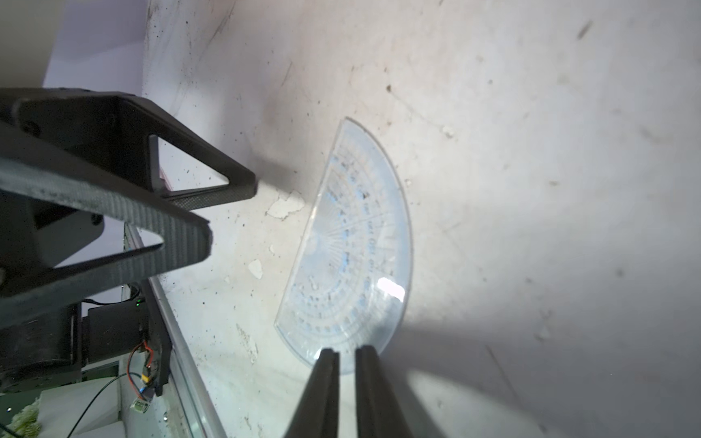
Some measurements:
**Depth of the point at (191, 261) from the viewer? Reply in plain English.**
The distance between the lens and the point at (191, 261) is 0.10 metres.

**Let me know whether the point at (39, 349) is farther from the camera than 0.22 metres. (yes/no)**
yes

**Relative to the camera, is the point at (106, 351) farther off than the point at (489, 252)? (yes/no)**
yes

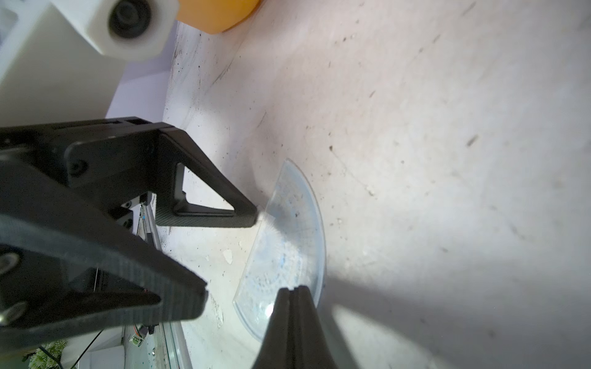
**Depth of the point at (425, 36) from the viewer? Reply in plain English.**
The distance between the lens and the point at (425, 36) is 0.07 metres.

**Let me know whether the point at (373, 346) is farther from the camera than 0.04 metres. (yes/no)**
yes

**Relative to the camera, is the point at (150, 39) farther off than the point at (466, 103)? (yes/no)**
yes

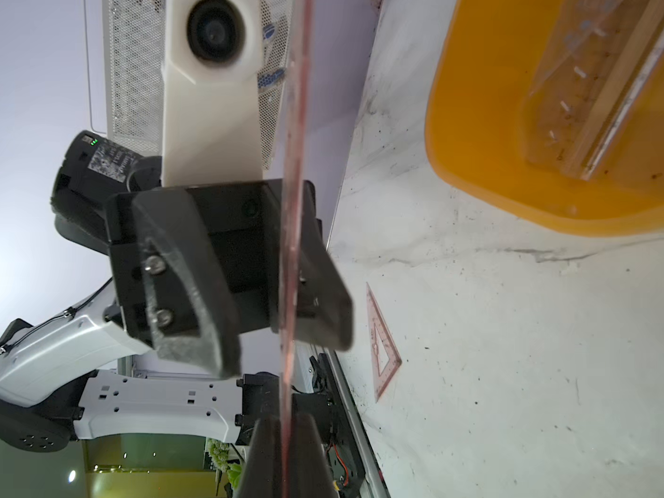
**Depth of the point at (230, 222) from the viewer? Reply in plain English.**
The distance between the lens and the point at (230, 222) is 0.14 metres.

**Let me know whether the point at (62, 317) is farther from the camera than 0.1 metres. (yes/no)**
yes

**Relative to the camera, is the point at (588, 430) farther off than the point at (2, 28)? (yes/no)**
no

